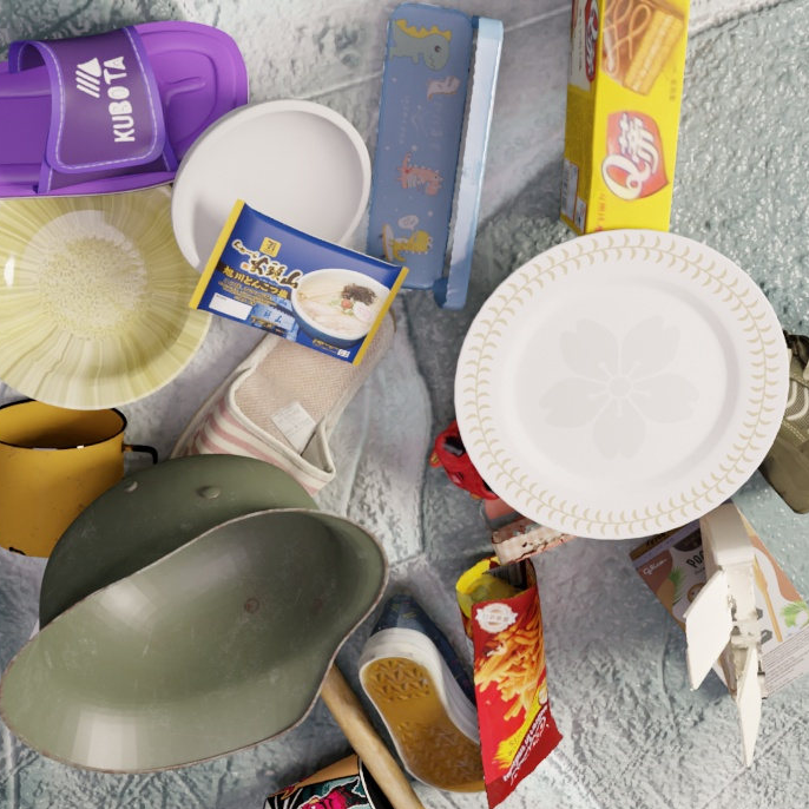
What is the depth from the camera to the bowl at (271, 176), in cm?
77.1
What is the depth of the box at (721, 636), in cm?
84.7
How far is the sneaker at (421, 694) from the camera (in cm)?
94.7
